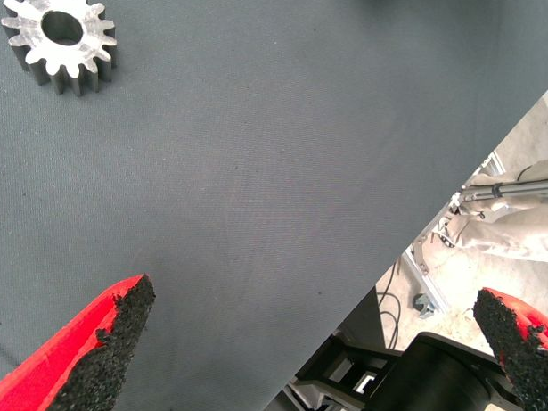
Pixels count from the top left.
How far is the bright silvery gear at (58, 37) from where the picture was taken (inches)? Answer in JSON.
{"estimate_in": 6.3}
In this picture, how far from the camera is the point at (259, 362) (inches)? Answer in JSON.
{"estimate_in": 8.0}
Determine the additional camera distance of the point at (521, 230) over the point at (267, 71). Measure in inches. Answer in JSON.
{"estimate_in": 39.6}
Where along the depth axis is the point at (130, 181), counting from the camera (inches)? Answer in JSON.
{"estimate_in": 7.1}
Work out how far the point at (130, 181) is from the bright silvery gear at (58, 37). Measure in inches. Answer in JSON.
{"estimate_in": 2.8}
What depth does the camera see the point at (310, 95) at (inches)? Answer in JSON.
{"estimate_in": 9.0}
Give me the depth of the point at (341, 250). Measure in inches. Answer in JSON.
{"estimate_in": 9.2}
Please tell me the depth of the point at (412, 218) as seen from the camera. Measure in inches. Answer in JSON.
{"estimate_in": 10.3}
